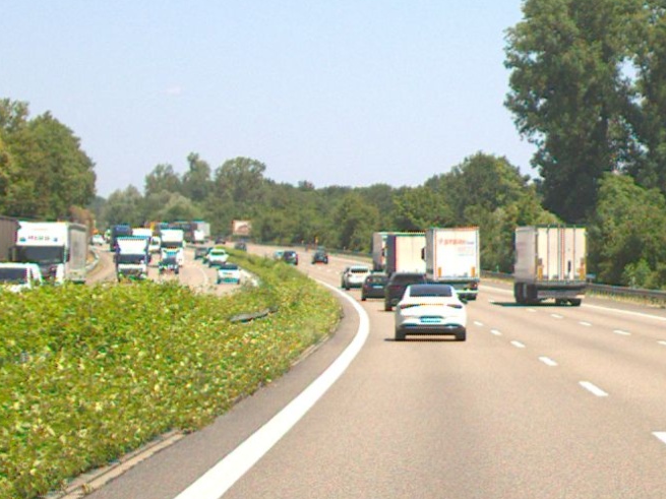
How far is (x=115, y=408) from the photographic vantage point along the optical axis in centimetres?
2907

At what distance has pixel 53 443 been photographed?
2518cm

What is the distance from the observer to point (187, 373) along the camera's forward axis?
122 feet

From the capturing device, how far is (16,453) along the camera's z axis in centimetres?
2346

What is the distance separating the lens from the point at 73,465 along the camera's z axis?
2468 centimetres

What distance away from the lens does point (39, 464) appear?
2329 centimetres

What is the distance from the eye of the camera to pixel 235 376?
1606 inches
